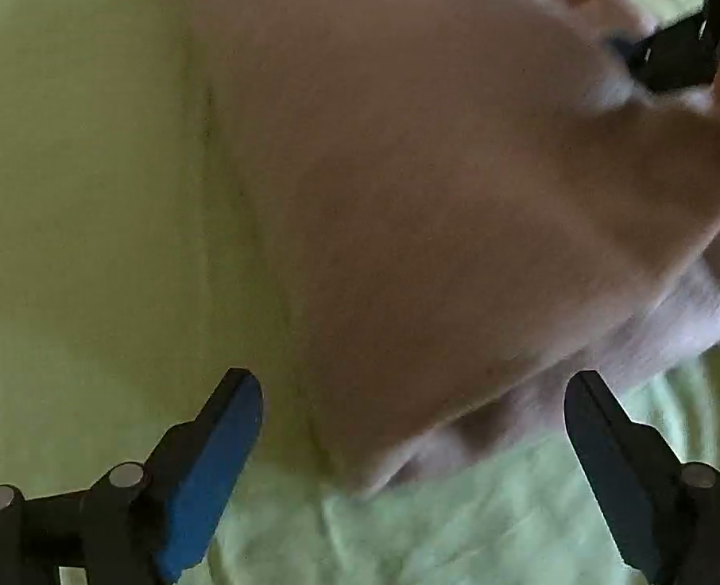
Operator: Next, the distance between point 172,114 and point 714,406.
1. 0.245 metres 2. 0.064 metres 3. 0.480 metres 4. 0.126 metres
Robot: 1. 0.245 metres
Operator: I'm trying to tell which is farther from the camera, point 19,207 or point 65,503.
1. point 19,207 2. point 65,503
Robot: 1. point 19,207
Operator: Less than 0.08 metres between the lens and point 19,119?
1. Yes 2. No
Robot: 2. No
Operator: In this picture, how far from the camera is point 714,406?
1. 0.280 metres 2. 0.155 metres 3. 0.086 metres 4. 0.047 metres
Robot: 2. 0.155 metres
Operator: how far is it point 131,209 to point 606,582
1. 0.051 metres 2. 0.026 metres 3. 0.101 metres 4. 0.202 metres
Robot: 4. 0.202 metres
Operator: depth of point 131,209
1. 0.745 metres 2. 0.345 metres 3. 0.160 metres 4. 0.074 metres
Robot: 3. 0.160 metres
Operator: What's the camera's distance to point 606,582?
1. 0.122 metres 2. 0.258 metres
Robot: 1. 0.122 metres
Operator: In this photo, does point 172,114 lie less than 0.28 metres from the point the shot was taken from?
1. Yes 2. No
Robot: 1. Yes
